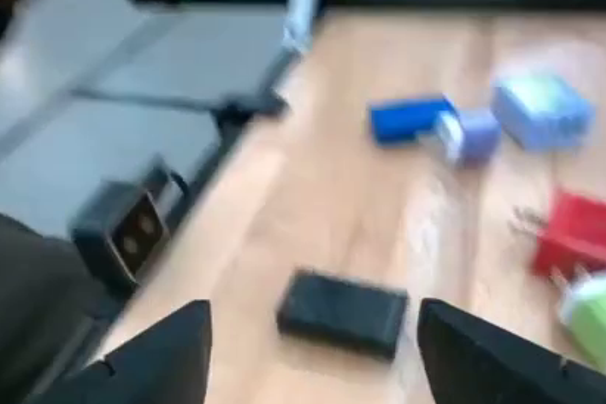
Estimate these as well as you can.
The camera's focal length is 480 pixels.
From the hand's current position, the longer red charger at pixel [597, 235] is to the right.
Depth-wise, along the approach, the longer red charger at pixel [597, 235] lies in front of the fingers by 13 cm.
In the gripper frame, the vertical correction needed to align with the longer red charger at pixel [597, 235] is 3 cm down.
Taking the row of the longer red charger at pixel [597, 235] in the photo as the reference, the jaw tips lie below it.
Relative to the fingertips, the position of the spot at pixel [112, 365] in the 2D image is lower.
